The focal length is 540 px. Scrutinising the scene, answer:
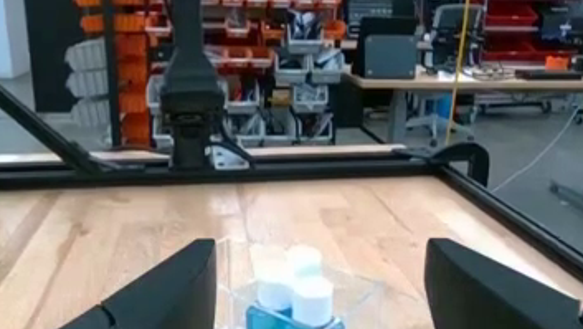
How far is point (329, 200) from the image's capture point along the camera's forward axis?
2.306 ft

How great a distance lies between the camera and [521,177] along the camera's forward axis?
3553 millimetres

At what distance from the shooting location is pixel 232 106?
2360 millimetres

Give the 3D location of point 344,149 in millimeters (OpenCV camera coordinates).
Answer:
(87, -25, 894)

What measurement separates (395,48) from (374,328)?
2.107m

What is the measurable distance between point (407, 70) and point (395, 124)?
1.287 feet

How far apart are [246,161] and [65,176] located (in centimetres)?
25.1

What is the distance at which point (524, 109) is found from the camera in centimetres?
536.6

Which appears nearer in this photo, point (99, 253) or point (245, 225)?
point (99, 253)

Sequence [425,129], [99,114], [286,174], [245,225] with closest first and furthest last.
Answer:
1. [245,225]
2. [286,174]
3. [99,114]
4. [425,129]

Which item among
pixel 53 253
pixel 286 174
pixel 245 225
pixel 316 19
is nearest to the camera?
pixel 53 253

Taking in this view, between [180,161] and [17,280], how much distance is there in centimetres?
31.3

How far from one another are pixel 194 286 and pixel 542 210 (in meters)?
3.249

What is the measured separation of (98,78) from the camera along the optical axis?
2565mm

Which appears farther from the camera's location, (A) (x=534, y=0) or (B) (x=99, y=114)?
(A) (x=534, y=0)

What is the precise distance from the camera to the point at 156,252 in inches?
21.49

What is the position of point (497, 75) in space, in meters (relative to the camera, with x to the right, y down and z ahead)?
(1.019, -0.441, 2.687)

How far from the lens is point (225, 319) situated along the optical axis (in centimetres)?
43.2

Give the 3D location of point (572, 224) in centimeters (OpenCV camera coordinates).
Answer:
(146.9, 31.2, 284.9)

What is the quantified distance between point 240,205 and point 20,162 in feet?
1.093

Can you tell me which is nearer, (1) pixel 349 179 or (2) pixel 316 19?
(1) pixel 349 179

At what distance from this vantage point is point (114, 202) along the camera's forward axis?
677 millimetres

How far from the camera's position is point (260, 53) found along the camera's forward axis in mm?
2363
